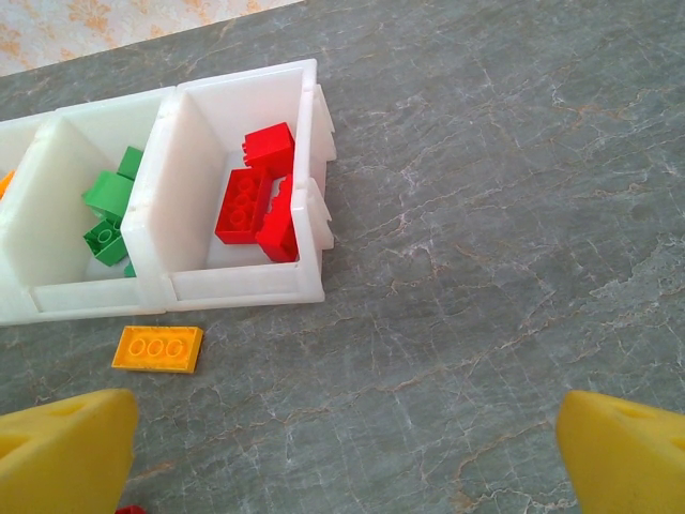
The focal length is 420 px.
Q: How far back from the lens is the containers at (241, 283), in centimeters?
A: Around 28.0 centimeters.
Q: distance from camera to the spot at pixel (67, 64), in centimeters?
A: The spot at pixel (67, 64) sits about 56.9 centimeters away.
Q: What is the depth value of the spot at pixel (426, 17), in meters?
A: Maybe 0.443 meters.
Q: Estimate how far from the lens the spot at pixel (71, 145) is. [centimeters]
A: Close to 36.7 centimeters.
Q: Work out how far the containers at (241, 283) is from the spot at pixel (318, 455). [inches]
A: It's about 4.7 inches.
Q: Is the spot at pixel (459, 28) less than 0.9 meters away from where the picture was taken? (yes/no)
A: yes
